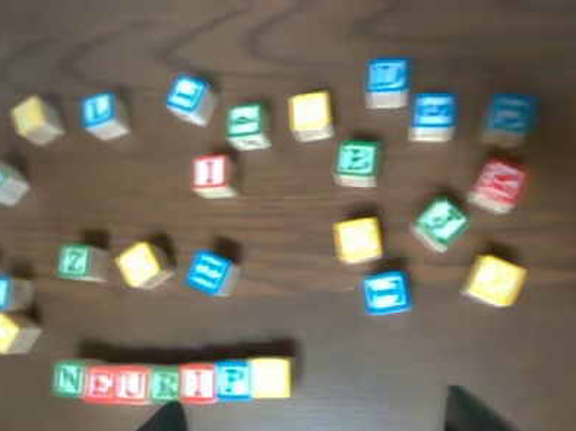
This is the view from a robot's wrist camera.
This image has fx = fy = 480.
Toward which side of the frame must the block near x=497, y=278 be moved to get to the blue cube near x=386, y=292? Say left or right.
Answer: left
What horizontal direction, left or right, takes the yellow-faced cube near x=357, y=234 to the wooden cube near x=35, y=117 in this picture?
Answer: left
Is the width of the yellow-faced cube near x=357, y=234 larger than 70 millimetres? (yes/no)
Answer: No
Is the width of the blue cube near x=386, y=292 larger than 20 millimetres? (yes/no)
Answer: Yes
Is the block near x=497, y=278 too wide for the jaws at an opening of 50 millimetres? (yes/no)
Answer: No
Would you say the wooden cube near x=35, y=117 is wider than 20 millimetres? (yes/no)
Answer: Yes
